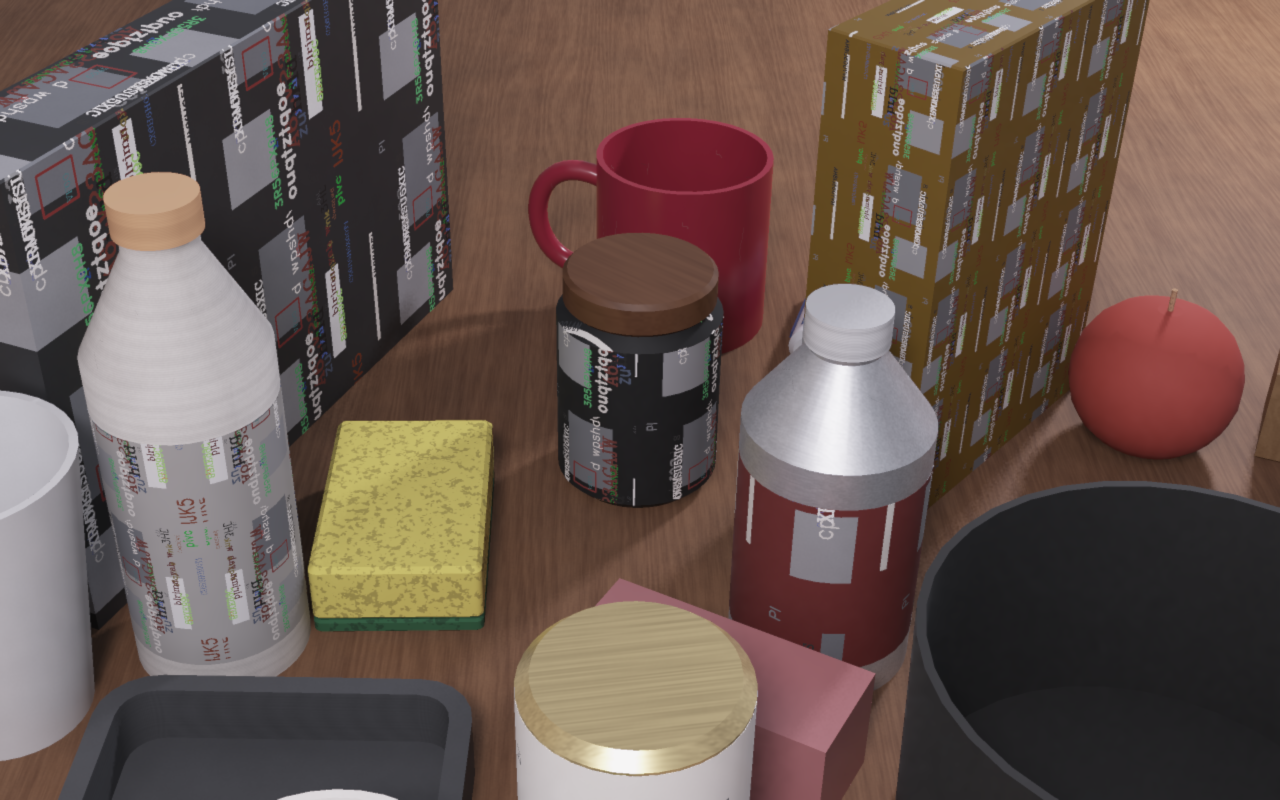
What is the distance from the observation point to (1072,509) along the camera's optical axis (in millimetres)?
563

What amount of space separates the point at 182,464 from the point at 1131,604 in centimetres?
33.5

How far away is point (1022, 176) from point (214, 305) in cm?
31.6

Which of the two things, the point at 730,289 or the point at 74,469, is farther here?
the point at 730,289

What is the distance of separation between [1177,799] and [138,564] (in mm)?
370

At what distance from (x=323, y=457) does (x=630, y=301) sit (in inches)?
6.78

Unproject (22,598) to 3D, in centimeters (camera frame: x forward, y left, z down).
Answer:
(53.6, 20.2, 6.5)

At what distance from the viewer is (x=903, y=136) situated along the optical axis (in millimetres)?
604

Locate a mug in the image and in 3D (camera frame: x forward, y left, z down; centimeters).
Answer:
(677, 214), at (75.7, -1.7, -8.6)

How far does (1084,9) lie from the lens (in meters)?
0.63

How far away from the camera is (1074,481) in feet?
2.37

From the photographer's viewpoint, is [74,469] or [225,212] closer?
[74,469]

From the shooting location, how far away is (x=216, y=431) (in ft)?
1.78

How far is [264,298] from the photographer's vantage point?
68.6cm

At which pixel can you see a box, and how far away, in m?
(974, 194), 0.620 m

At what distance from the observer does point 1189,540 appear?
22.41 inches

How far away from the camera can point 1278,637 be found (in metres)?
0.57

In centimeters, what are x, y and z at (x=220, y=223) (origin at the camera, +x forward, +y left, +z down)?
(64.4, 16.5, -6.9)

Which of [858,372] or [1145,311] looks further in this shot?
[1145,311]
